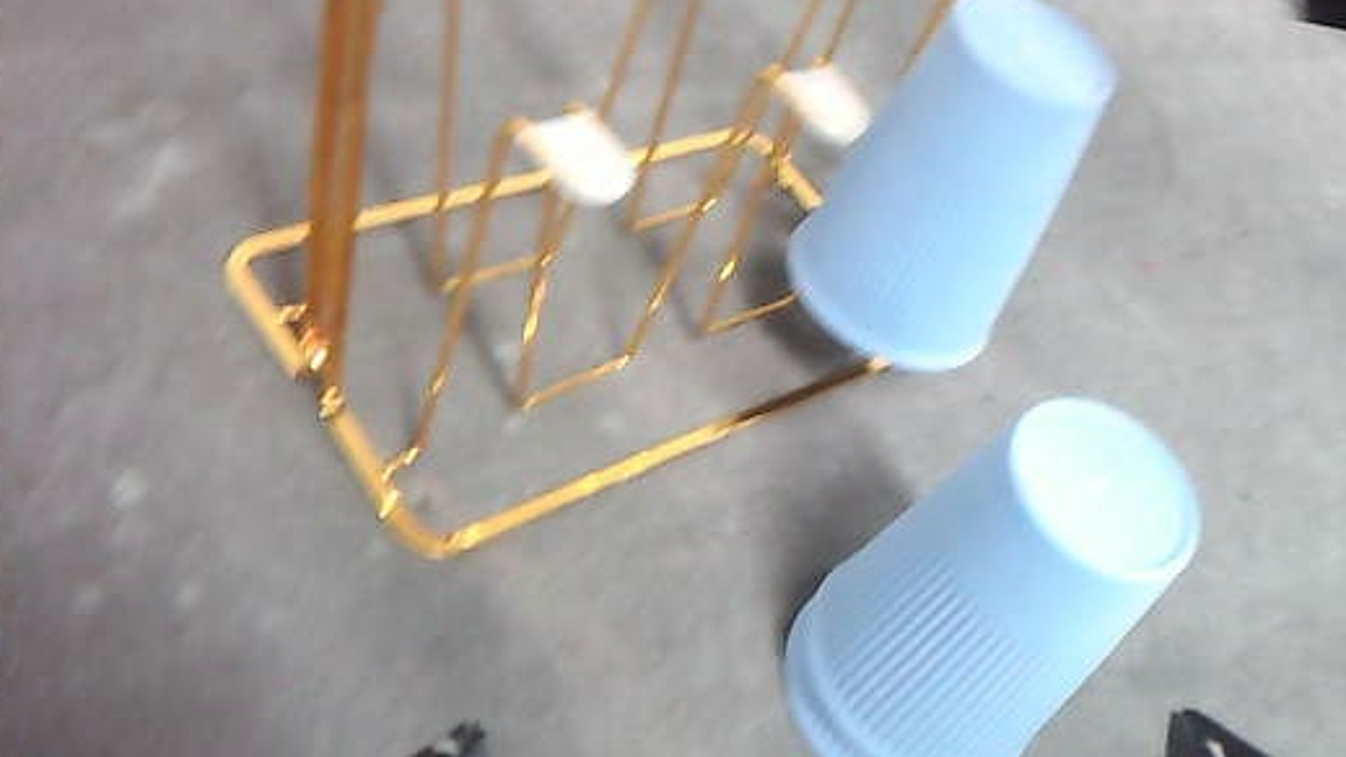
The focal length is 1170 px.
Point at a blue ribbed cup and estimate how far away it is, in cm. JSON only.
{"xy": [942, 644], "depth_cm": 32.1}
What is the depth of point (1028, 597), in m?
0.297
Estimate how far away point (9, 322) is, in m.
0.350
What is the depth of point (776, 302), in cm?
48.0
